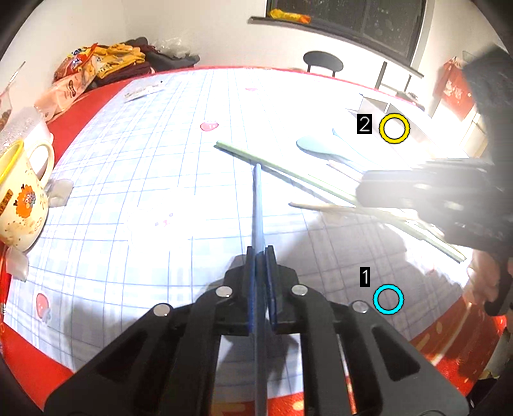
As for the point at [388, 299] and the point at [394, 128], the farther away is the point at [394, 128].
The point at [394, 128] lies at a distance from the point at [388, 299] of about twenty-five centimetres.
